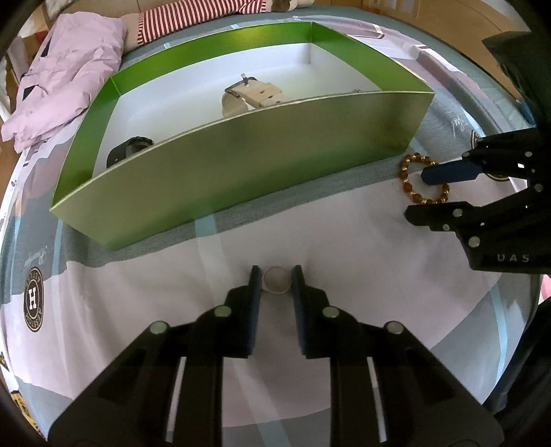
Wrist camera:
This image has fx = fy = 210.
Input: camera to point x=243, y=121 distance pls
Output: 3.5 in
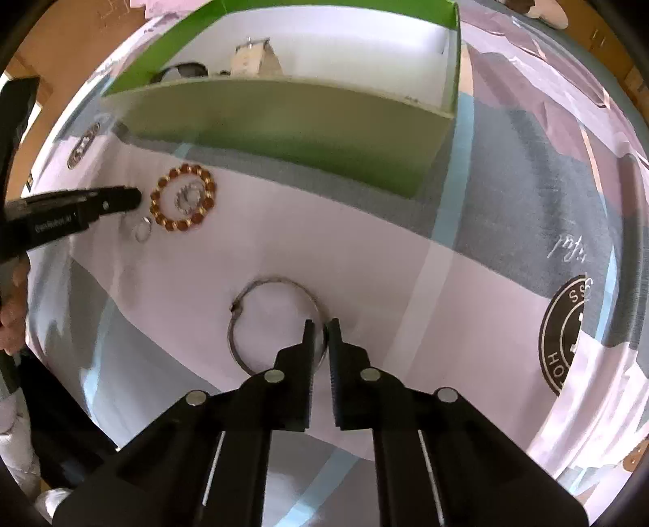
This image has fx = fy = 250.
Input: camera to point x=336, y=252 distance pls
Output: 5.4 in
